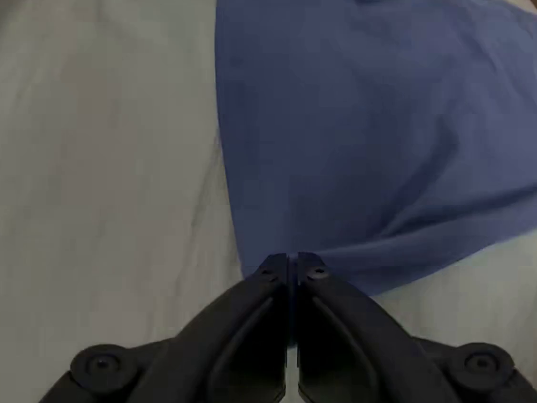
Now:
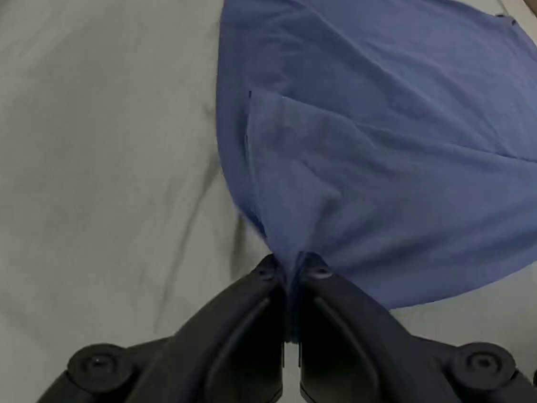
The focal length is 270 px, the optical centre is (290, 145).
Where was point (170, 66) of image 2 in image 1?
[151, 292]
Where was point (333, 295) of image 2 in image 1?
on the gripper
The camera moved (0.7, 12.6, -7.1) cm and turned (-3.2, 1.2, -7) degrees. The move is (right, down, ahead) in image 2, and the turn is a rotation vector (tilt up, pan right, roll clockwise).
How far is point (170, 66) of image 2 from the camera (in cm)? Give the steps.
Match in image 1: (151, 292)
Lens distortion: too large to triangulate
Estimated depth ≈ 19.5 cm
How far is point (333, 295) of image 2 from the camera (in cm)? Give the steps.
Match in image 1: it moves with the camera, so can't triangulate
Estimated depth ≈ 7.4 cm
